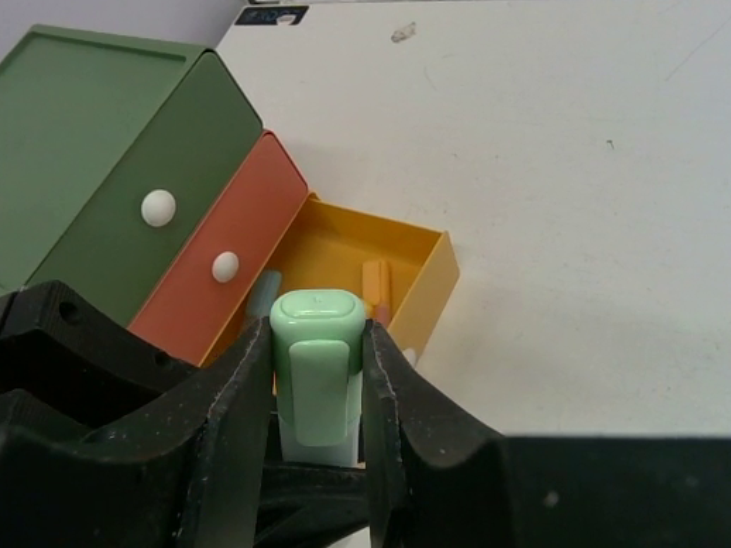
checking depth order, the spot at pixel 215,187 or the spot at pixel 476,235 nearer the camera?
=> the spot at pixel 215,187
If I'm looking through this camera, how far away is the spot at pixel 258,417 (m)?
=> 0.113 m
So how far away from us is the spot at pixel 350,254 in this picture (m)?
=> 0.478 m
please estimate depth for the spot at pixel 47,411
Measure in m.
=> 0.121 m
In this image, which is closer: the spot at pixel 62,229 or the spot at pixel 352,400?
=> the spot at pixel 352,400
